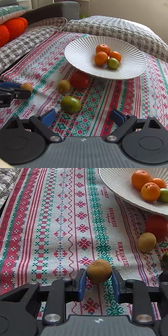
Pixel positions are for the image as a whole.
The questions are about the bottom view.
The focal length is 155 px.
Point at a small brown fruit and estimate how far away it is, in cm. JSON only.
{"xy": [99, 270], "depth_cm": 15.1}
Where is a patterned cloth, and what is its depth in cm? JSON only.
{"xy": [61, 224], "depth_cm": 22.4}
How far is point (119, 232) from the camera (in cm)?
22.7
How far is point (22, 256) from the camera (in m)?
0.183
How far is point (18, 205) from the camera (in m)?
0.234
